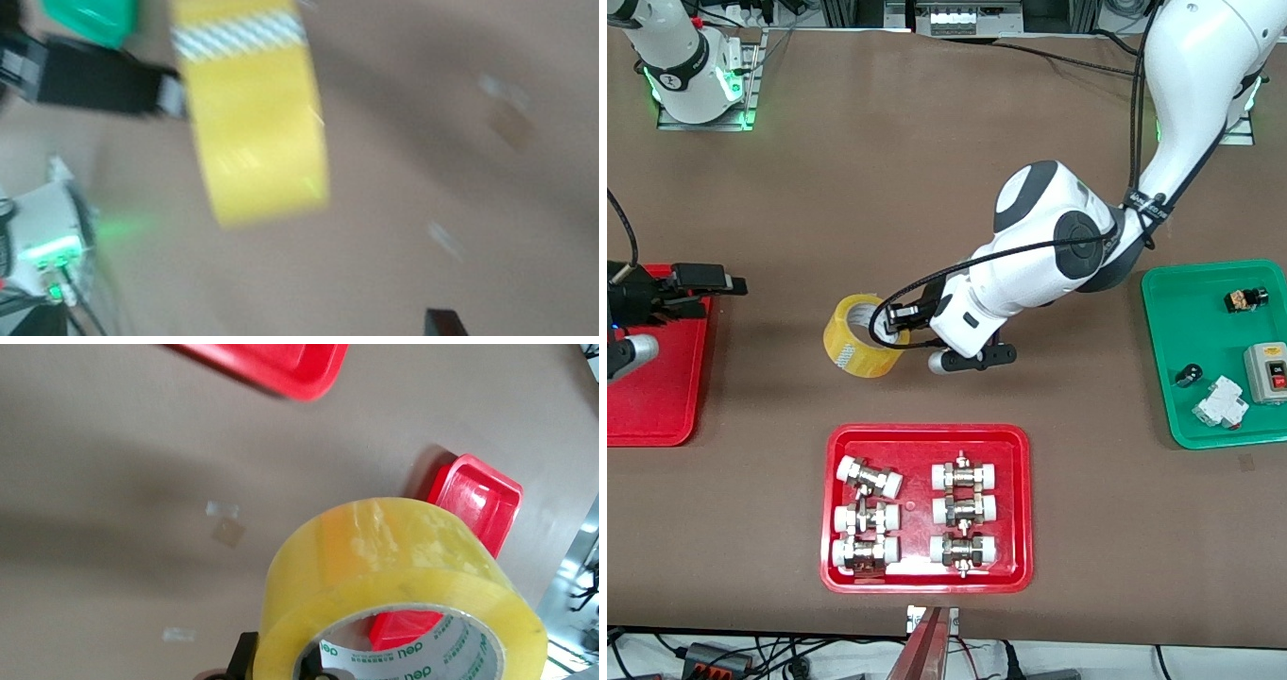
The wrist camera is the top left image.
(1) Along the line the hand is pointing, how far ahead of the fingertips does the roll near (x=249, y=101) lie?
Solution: Approximately 10.6 cm
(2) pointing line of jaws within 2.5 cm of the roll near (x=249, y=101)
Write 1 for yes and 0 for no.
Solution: 0
